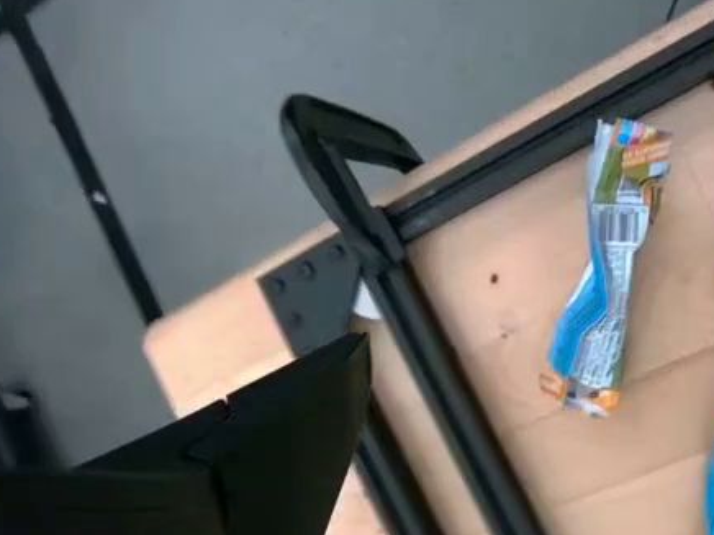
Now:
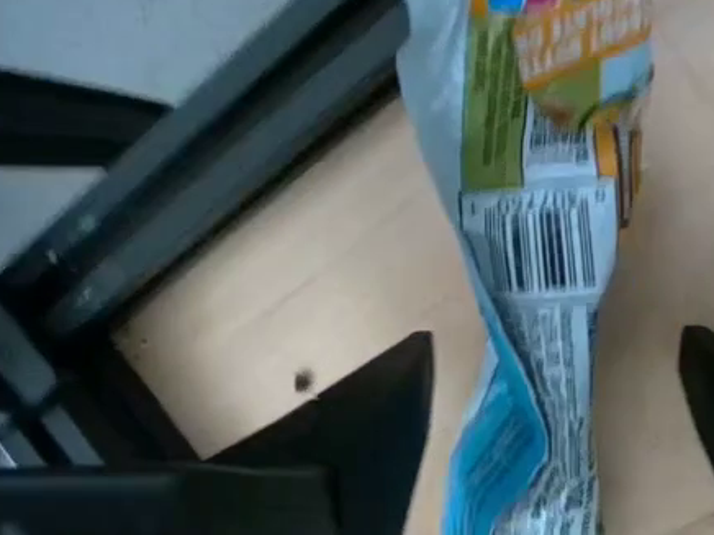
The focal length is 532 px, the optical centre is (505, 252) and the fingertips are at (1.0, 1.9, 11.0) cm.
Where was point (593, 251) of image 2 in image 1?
[638, 230]
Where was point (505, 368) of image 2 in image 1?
[596, 271]
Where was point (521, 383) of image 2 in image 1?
[602, 277]
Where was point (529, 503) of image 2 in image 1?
[597, 328]
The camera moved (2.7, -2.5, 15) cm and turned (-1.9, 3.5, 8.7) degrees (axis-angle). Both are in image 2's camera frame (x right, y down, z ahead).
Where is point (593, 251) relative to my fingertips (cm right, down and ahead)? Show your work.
In image 1: (638, 230)
Lens distortion: small
Without the rotation = (638, 230) rotated by (1.9, -3.5, -8.7) degrees = (598, 196)
Parallax in y = 196 - 251 = -55 px
Pixels from centre = 196 - 252 = -56 px
Depth = (focal length · move down - pixels from centre · move ahead) / parallax = (532 · (-2.5) - (-56) · 15) / (-55) = (-1330 - (-840)) / (-55) = -490 / (-55) = 8.9 cm
Right of the camera = (x - centre x) · depth / focal length = (593 - 505) · 8.9 / 532 = 1.5 cm
Down from the camera = (y - centre y) · depth / focal length = (251 - 252) · 8.9 / 532 = 0.0 cm
Offset = (right, down, depth) - fingertips = (1.5, 0.0, 8.9) - (1.0, 1.9, 11.0) = (0.5, -1.9, -2.1) cm
If I closed now, would that point be between the fingertips? no
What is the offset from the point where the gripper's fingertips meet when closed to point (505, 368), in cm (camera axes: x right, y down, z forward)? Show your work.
In image 1: (596, 271)
Lens distortion: small
Without the rotation = (596, 271) rotated by (1.9, -3.5, -8.7) degrees = (563, 242)
Parallax in y = 242 - 368 = -126 px
Pixels from centre = 242 - 252 = -10 px
Depth = (focal length · move down - pixels from centre · move ahead) / parallax = (532 · (-2.5) - (-10) · 15) / (-126) = (-1330 - (-150)) / (-126) = -1180 / (-126) = 9.4 cm
Right of the camera = (x - centre x) · depth / focal length = (505 - 505) · 9.4 / 532 = 0.0 cm
Down from the camera = (y - centre y) · depth / focal length = (368 - 252) · 9.4 / 532 = 2.0 cm
Offset = (right, down, depth) - fingertips = (0.0, 2.0, 9.4) - (1.0, 1.9, 11.0) = (-1.0, 0.1, -1.6) cm
If I closed now, would that point be between the fingertips? yes
